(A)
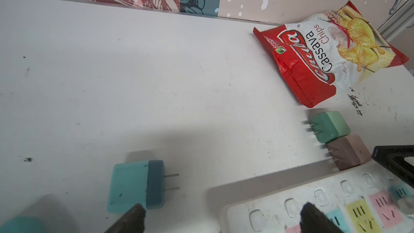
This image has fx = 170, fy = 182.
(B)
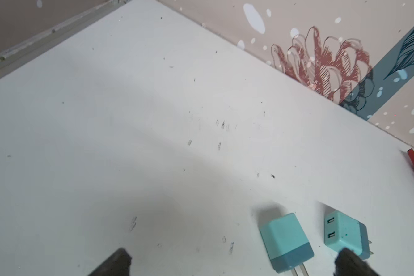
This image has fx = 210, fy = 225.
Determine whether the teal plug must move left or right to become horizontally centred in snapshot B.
left
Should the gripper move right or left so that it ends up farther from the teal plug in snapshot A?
right
